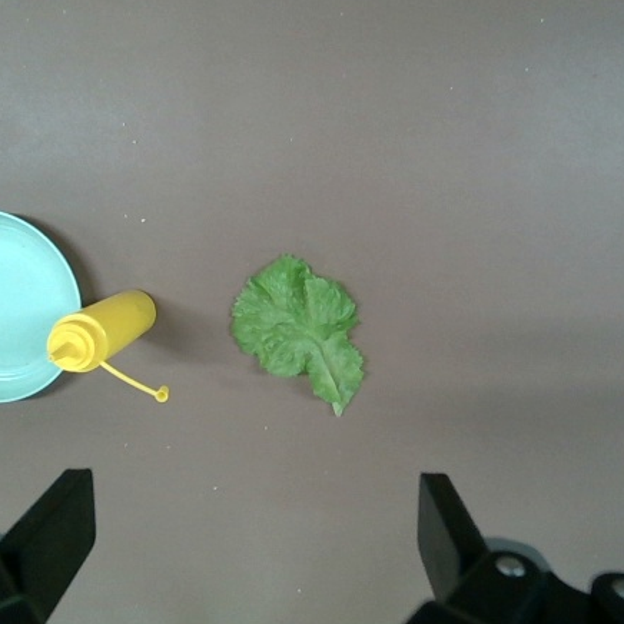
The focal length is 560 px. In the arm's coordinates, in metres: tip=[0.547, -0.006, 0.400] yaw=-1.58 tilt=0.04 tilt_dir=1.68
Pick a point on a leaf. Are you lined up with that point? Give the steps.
Leaf: pixel (292, 317)
Spot straight below the gripper: (299, 297)
Gap right in the image ≈ -0.007 m
Gap up in the image ≈ -0.020 m
Image right, in the arm's axes = (cos(yaw), sin(yaw)) = (cos(-1.58), sin(-1.58)) = (-0.009, -1.000)
Image up, in the arm's axes = (-sin(yaw), cos(yaw)) = (1.000, -0.009)
Move = gap right × image right + gap up × image up = -0.007 × (-0.009, -1.000) + (-0.020) × (1.000, -0.009) = (-0.020, 0.007) m
Target = tip + move = (0.547, -0.006) + (-0.020, 0.007) = (0.527, 0.001) m
Distance to move = √((-0.020)² + 0.007²) = 0.021 m
Lined up (within 0.02 m)? 0.021 ≥ 0.02, so no
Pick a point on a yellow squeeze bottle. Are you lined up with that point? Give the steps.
Yellow squeeze bottle: pixel (89, 335)
Spot straight below the gripper: (299, 297)
Gap right in the image ≈ -0.154 m
Gap up in the image ≈ -0.008 m
Image right, in the arm's axes = (cos(yaw), sin(yaw)) = (cos(-1.58), sin(-1.58)) = (-0.009, -1.000)
Image up, in the arm's axes = (-sin(yaw), cos(yaw)) = (1.000, -0.009)
Move = gap right × image right + gap up × image up = -0.154 × (-0.009, -1.000) + (-0.008) × (1.000, -0.009) = (-0.007, 0.154) m
Target = tip + move = (0.547, -0.006) + (-0.007, 0.154) = (0.540, 0.148) m
Distance to move = √((-0.007)² + 0.154²) = 0.154 m
Lined up (within 0.02 m)? 0.154 ≥ 0.02, so no
